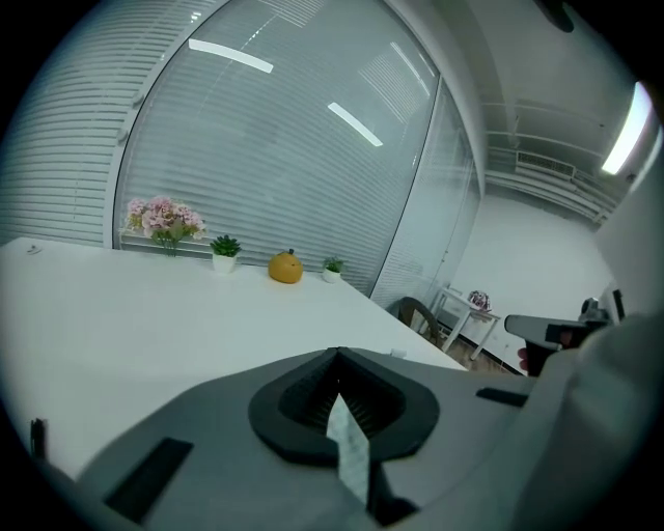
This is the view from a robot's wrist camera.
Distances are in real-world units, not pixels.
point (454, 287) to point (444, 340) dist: 86 centimetres.
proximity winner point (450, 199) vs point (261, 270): Point (261, 270).
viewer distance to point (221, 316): 22 centimetres.
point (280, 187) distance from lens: 43 centimetres.
